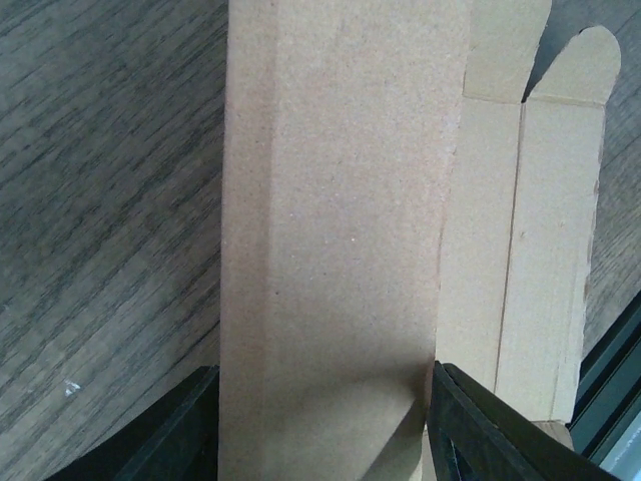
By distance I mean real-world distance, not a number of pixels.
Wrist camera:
How far is it from point column 377, row 98 over to point column 511, row 151?
Measured in 3D, the distance from point column 377, row 98 to point column 511, row 151 is 14.2 cm.
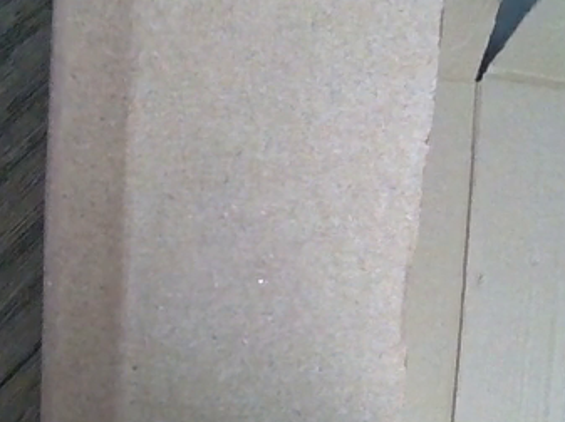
How far is it from point column 49, row 12 over to point column 106, row 407?
Measured in 3D, the distance from point column 49, row 12 to point column 106, row 407 is 13.2 cm.
